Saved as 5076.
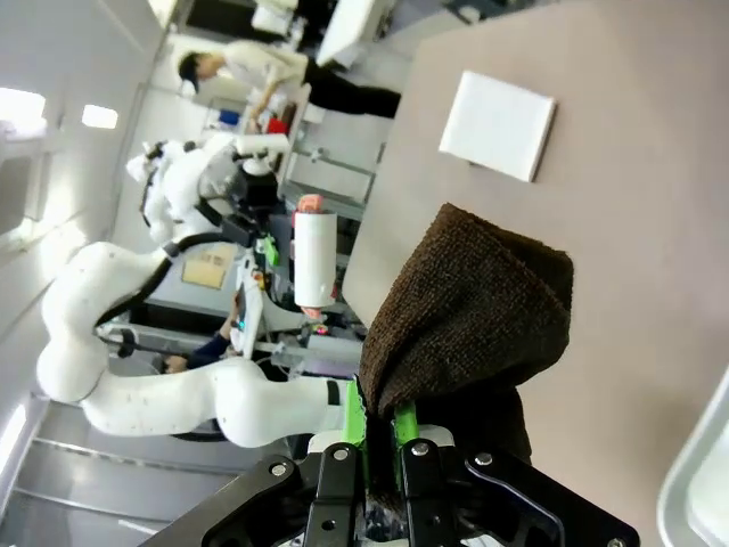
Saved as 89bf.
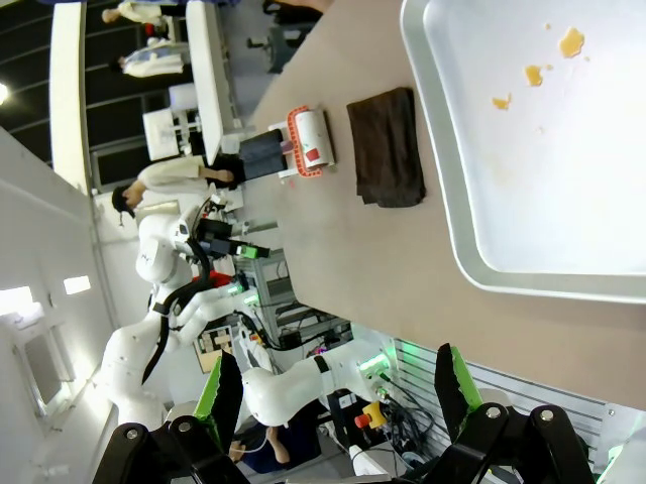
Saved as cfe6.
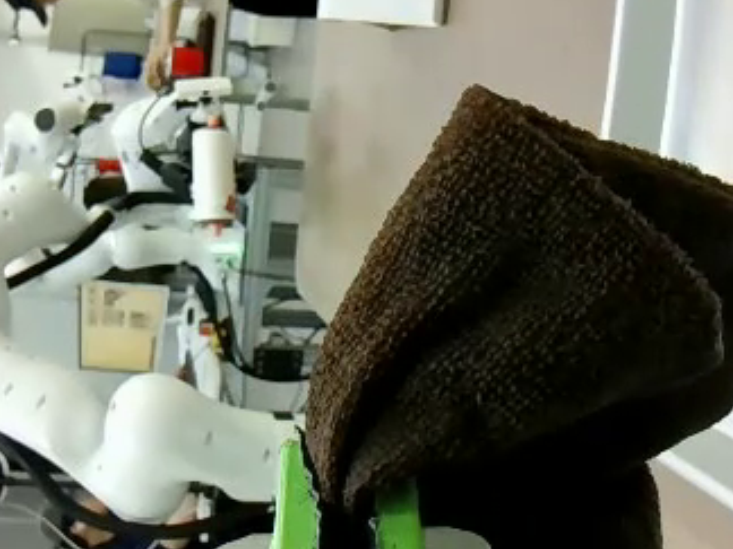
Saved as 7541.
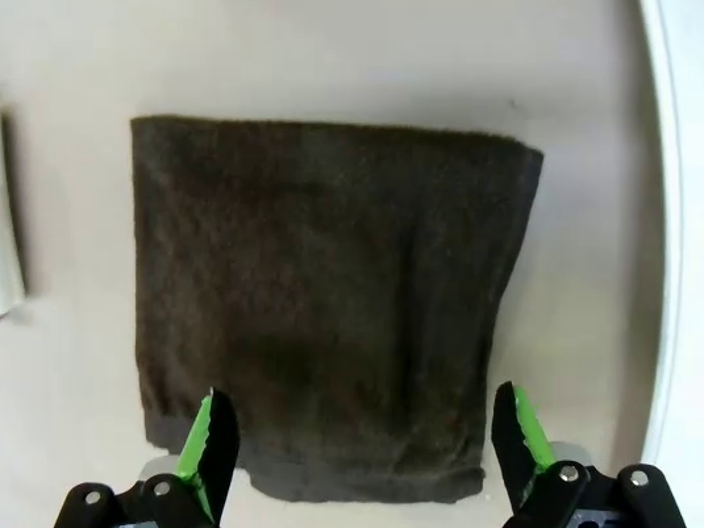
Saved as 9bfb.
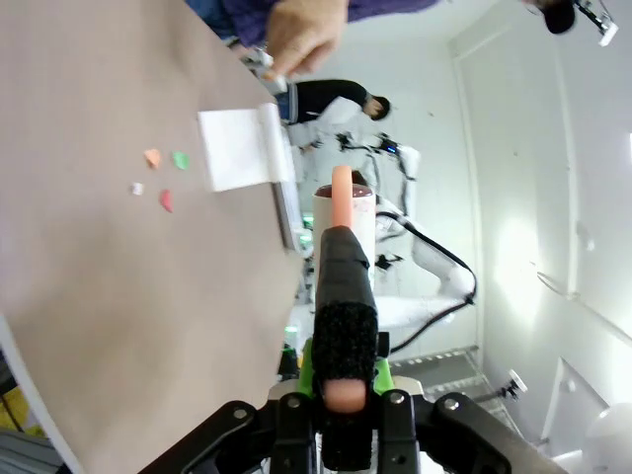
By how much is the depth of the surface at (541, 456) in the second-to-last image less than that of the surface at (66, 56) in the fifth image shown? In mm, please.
69 mm
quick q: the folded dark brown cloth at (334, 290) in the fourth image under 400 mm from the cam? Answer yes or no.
yes
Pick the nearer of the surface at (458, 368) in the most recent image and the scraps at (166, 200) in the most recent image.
the scraps at (166, 200) in the most recent image
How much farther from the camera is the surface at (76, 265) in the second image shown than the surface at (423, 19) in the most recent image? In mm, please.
861 mm
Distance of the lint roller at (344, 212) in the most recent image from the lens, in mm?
about 153 mm
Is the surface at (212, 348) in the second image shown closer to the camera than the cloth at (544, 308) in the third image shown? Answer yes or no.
no
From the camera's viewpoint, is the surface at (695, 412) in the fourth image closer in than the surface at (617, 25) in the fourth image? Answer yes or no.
no
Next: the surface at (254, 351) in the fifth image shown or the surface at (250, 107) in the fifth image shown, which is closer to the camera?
the surface at (254, 351) in the fifth image shown
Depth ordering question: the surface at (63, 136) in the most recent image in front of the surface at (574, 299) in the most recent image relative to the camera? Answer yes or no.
yes
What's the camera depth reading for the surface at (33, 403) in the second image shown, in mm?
about 1869 mm
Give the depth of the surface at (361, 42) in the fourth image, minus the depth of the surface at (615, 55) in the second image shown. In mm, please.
-27 mm
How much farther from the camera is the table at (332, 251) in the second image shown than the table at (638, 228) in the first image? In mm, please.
482 mm
